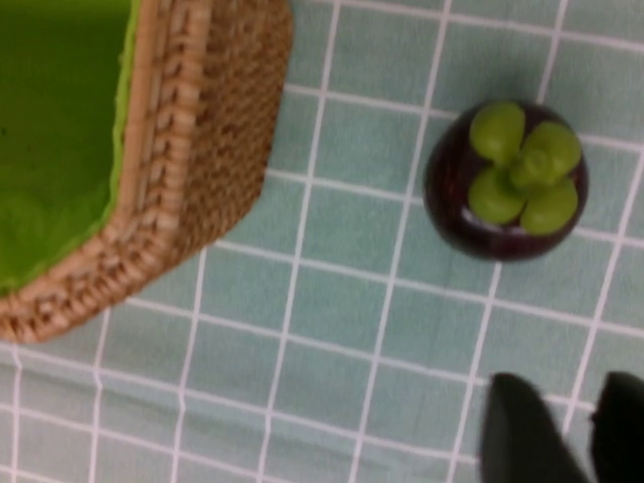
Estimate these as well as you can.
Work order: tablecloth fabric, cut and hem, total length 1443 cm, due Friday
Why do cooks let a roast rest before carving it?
Resting lets the juices settle, so less is lost when the meat is cut.
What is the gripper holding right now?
The gripper isn't holding anything.
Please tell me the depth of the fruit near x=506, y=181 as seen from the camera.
21.6 cm.
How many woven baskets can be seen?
One
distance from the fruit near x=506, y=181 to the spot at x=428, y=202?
3.6 cm.
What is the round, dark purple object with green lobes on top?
It looks like a mangosteen, possibly a toy one.
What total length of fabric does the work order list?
1443 cm
